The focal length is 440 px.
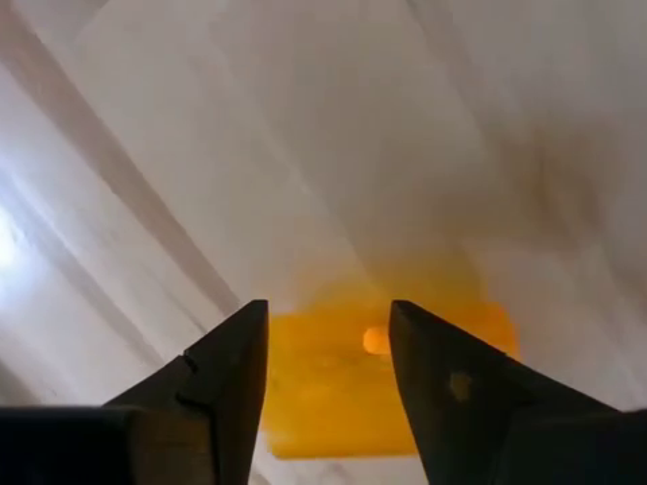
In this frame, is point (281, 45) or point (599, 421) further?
point (281, 45)

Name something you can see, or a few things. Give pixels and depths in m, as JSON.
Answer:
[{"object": "orange bottle", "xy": [382, 377], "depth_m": 0.141}]

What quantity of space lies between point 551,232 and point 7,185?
17.4cm

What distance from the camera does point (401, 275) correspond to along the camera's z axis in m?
0.134

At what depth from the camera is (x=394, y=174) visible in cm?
12.3

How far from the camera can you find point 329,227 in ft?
0.432

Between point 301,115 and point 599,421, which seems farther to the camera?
point 301,115

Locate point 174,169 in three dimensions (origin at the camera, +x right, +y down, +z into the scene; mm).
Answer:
(-46, -23, 132)

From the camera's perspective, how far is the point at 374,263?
134mm

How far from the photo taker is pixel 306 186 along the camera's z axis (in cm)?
12.8

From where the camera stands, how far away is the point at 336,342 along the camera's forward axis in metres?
0.139

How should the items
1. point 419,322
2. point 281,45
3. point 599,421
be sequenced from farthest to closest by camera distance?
point 281,45 → point 419,322 → point 599,421

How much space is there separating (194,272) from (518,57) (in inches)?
4.42

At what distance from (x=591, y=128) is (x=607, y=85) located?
0.033 ft

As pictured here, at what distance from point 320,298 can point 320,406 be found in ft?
0.120

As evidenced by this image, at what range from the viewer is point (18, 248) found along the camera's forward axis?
0.503 ft

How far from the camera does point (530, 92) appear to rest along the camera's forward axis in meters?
0.110

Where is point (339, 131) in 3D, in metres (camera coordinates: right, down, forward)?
(0.004, -0.030, 0.120)
